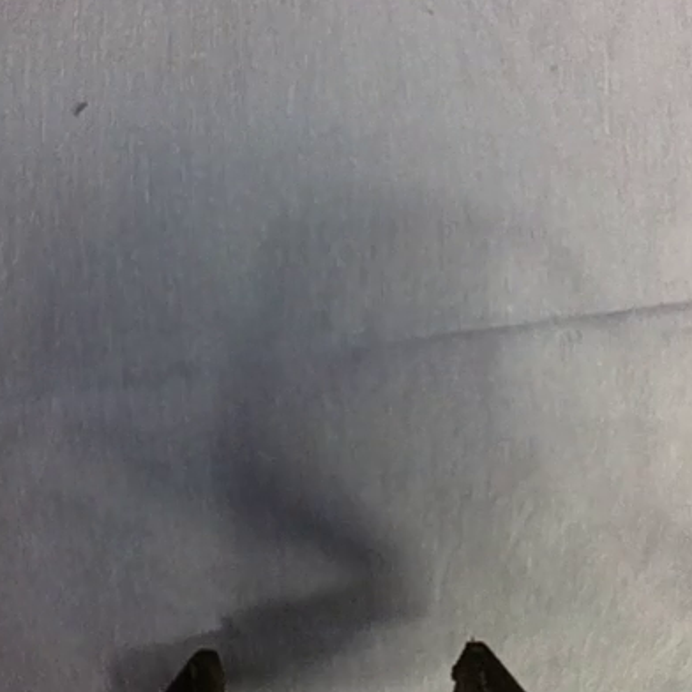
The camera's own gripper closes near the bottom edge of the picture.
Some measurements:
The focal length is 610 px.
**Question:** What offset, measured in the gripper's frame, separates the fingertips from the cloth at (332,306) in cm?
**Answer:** left by 0 centimetres, up by 5 centimetres, forward by 3 centimetres

